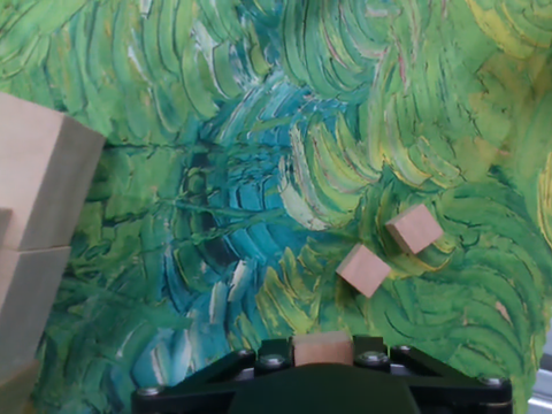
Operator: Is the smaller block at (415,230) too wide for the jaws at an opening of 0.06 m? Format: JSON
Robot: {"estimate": false}
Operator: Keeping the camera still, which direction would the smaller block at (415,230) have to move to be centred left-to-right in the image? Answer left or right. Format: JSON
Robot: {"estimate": "left"}
